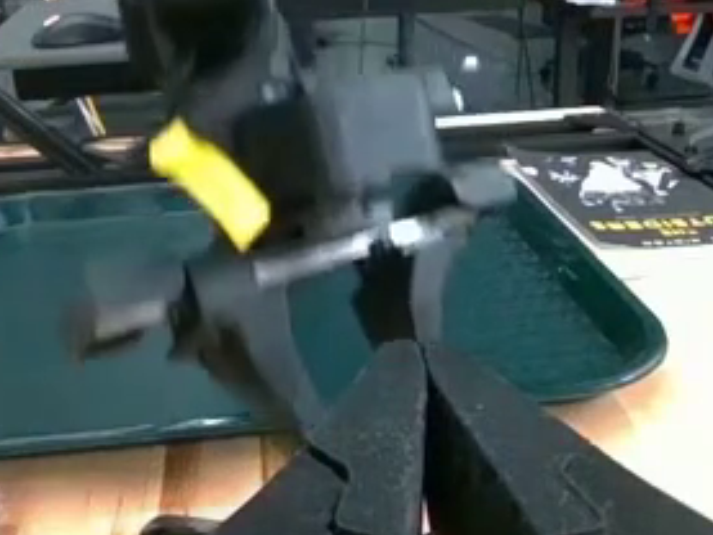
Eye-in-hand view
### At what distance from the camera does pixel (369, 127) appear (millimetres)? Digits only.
274

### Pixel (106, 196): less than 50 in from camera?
yes

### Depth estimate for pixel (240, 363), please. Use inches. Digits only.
11.9

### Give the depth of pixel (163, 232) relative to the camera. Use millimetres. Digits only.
634

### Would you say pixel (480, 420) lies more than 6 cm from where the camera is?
yes

